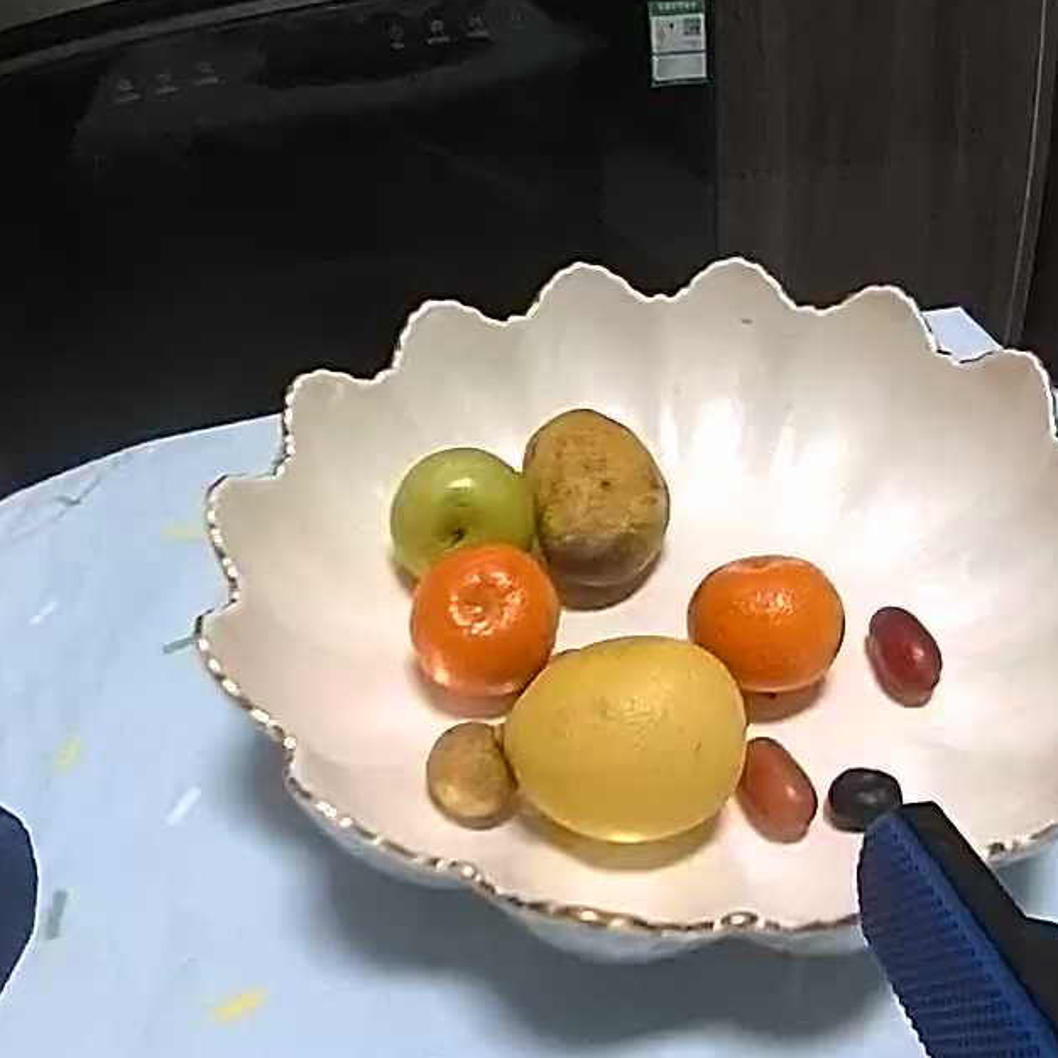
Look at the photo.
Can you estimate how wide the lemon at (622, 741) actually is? roughly 6.1 centimeters
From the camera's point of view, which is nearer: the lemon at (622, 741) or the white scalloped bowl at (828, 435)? The nearer one is the lemon.
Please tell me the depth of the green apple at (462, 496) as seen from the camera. Its depth is about 33.1 centimeters.
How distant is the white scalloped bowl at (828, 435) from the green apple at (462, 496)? Looks like 15.2 centimeters.
